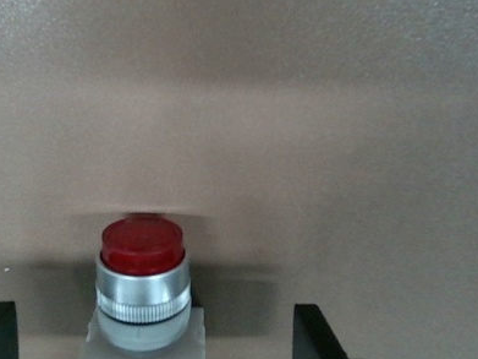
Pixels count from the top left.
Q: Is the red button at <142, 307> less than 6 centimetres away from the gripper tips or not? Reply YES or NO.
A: YES
